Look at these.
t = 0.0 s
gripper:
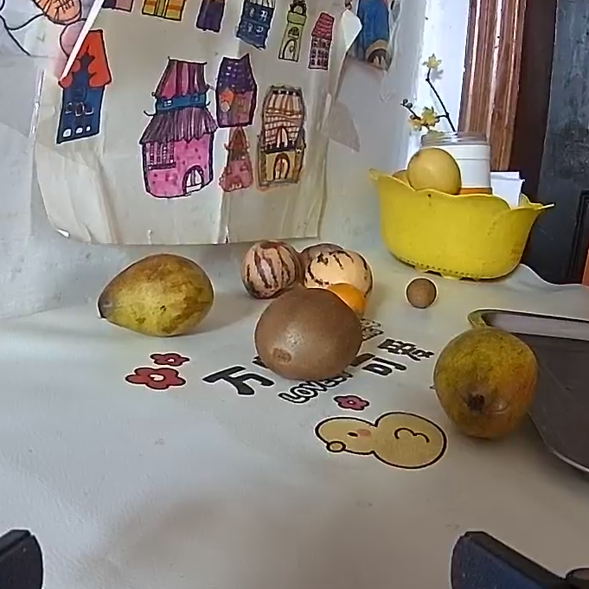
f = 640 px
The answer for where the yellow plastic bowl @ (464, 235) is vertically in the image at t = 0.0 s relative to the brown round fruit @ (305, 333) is up.
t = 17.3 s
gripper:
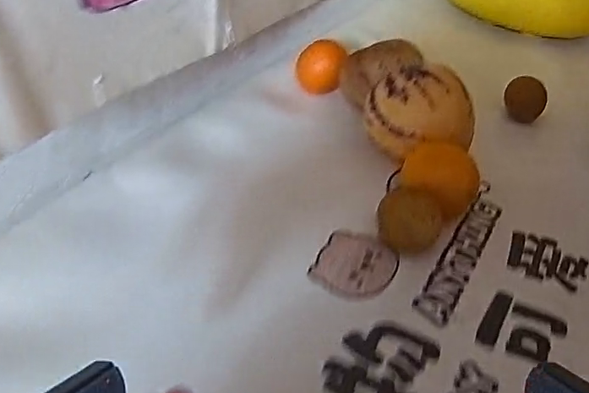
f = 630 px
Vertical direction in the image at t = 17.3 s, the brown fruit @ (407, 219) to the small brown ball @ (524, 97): up.
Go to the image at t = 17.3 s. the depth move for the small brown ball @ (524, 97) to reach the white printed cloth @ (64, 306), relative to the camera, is closer
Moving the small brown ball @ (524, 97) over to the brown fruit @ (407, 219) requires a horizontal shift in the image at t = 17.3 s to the left.
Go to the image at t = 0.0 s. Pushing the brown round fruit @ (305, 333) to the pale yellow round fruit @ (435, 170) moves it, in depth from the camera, farther
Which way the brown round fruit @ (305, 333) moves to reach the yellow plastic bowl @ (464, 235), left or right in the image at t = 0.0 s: right.
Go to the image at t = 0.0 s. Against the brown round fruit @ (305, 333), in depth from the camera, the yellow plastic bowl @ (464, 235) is farther.
